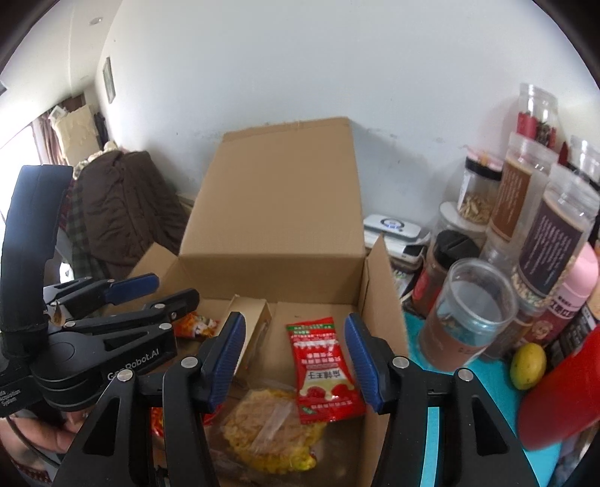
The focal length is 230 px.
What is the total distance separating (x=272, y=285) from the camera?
0.939ft

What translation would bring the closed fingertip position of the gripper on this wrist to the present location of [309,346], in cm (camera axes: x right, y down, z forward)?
(1.3, 6.1, 10.4)

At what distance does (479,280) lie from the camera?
181 mm

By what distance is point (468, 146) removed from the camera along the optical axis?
22.9cm

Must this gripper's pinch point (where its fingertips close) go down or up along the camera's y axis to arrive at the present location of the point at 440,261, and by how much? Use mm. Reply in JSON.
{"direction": "up", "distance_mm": 29}

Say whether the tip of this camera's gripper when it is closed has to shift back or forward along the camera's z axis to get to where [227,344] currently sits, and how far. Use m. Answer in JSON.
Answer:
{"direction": "back", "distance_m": 0.040}

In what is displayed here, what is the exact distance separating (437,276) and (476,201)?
121 millimetres

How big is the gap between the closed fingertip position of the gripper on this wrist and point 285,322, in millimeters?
163

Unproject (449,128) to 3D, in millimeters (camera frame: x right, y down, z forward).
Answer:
(216, -178, 234)

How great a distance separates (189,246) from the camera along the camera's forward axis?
0.907 ft

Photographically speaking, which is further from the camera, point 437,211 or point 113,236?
point 113,236

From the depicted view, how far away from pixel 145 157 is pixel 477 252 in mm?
883

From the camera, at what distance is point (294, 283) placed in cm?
28.0

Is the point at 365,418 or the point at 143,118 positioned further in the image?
the point at 143,118

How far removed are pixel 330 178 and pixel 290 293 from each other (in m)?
0.156

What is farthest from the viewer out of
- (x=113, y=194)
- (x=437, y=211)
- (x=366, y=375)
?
(x=113, y=194)

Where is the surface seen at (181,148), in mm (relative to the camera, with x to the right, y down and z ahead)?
(-441, -412, 743)

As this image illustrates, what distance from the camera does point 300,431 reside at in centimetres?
14.7

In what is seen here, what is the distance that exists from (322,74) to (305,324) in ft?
1.282

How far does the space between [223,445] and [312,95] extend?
0.506m

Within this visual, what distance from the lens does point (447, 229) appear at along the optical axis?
9.35 inches

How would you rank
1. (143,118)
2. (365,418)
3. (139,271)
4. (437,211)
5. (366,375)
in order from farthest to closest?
(143,118), (437,211), (139,271), (365,418), (366,375)

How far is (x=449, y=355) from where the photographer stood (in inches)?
6.87

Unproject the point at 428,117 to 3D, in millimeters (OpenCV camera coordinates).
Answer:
(190, -196, 245)

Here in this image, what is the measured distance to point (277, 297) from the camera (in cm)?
30.2

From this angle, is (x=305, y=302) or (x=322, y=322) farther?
(x=305, y=302)

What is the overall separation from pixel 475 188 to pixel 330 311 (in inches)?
9.98
